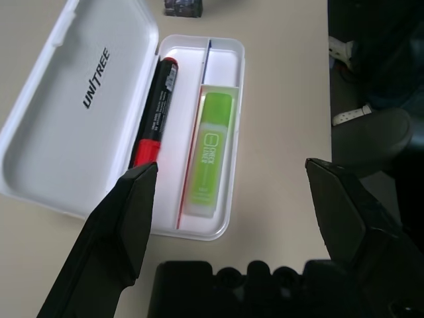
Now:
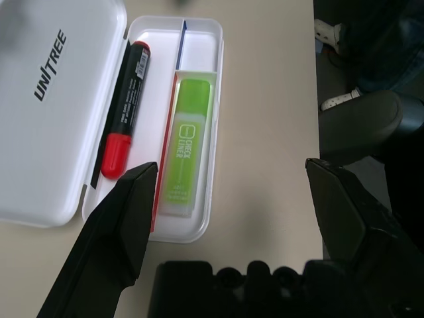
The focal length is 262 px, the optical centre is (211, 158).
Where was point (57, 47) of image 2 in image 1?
[102, 62]
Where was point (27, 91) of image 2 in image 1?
[77, 100]
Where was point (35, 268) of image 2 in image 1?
hidden
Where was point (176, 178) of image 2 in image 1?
[201, 181]
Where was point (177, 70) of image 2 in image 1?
[203, 84]
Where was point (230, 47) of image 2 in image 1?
[251, 64]
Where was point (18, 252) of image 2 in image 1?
[57, 242]
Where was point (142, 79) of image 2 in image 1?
[171, 91]
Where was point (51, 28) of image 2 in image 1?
[98, 46]
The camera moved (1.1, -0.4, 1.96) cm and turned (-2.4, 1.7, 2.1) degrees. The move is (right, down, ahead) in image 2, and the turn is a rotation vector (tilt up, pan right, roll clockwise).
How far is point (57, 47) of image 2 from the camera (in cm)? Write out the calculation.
Match in image 1: (102, 62)
Lens distortion: small
Without the rotation = (102, 62) rotated by (2.4, -1.7, -2.1) degrees = (87, 52)
Parallax in x = 87 - 57 = 30 px
Pixels from centre = 87 - 211 = -124 px
Depth = (focal length × move right - pixels from centre × move ahead) / parallax = (262 × 1.1 - (-124) × 1.96) / 30 = (288.2 - (-243.04)) / 30 = 531.24 / 30 = 17.7 cm
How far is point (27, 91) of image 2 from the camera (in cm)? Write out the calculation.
Match in image 1: (77, 100)
Lens distortion: small
Without the rotation = (77, 100) rotated by (2.4, -1.7, -2.1) degrees = (63, 93)
Parallax in x = 63 - 27 = 36 px
Pixels from centre = 63 - 211 = -148 px
Depth = (focal length × move right - pixels from centre × move ahead) / parallax = (262 × 1.1 - (-148) × 1.96) / 36 = (288.2 - (-290.08)) / 36 = 578.28 / 36 = 16.1 cm
